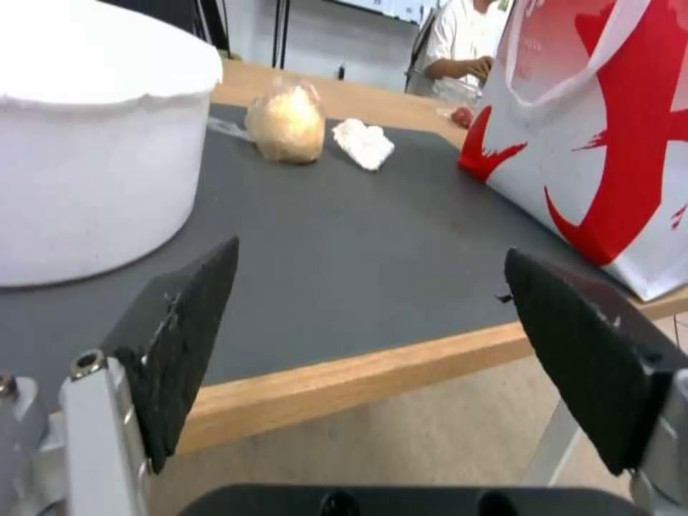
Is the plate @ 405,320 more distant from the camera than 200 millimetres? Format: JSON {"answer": null}
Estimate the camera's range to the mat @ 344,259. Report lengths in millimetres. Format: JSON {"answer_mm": 301}
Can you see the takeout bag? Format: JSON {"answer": true}
